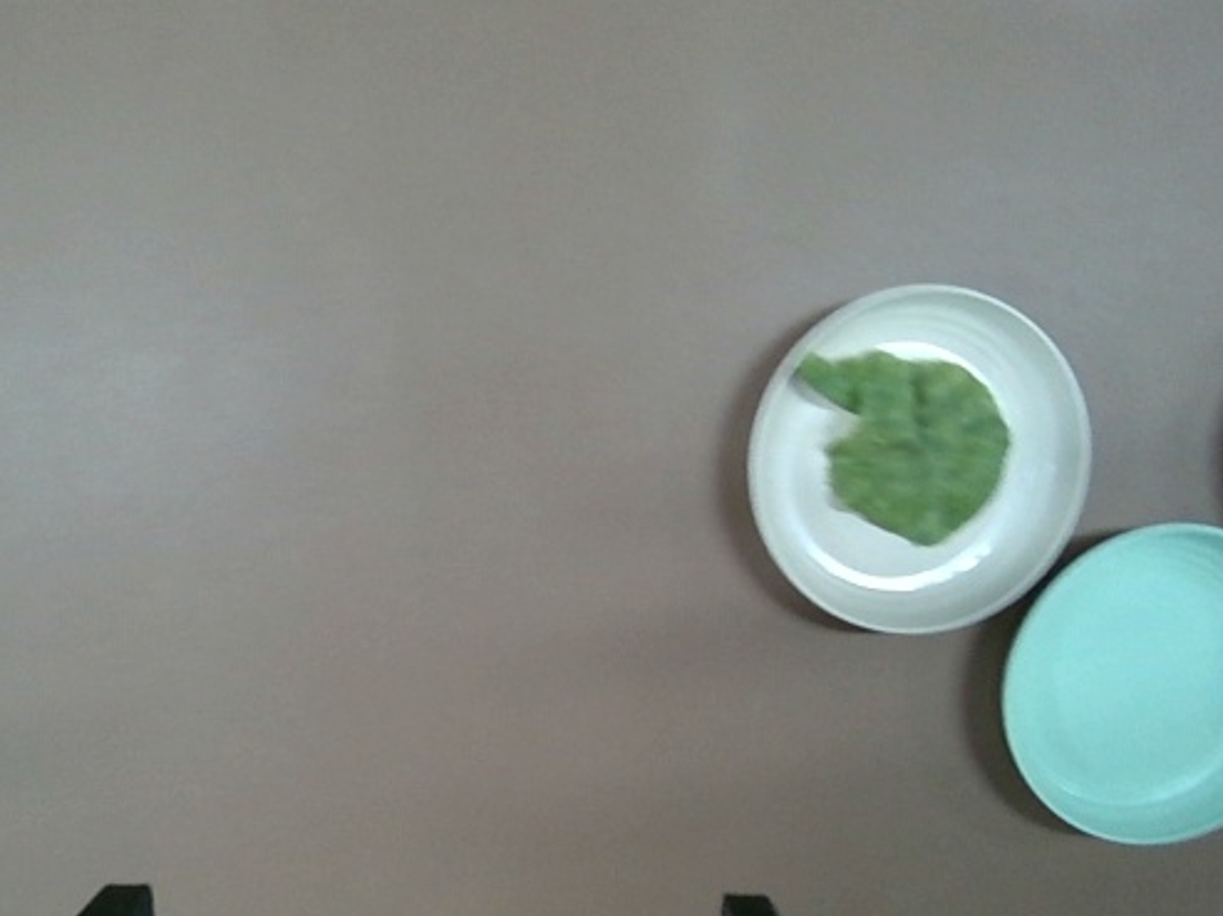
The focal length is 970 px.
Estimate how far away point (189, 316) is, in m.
0.54
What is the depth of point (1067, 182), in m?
0.55
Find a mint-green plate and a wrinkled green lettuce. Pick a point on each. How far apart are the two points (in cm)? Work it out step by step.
Mint-green plate: pixel (1144, 678), depth: about 59.5 cm
Wrinkled green lettuce: pixel (919, 465), depth: about 55.9 cm
Difference across the image: about 20.4 cm
Depth difference = 59.5 - 55.9 = 3.6 cm
Total distance = sqrt(difference across the image^2 + depth difference^2) = sqrt(20.4^2 + 3.6^2) = 20.7 cm
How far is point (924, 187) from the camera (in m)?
0.55
